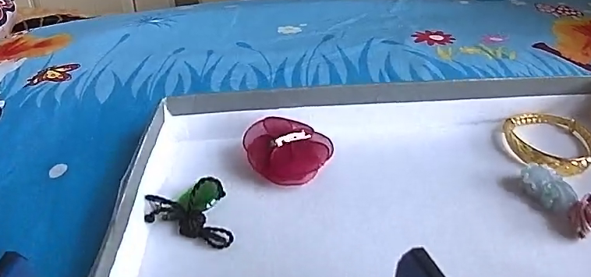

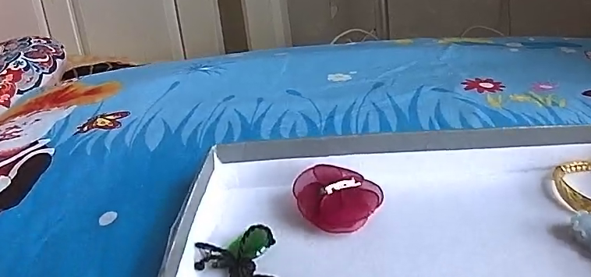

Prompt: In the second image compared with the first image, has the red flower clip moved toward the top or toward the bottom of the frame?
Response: Toward the bottom

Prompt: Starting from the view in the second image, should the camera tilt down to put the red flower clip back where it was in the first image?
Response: Yes

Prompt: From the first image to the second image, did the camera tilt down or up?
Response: Up

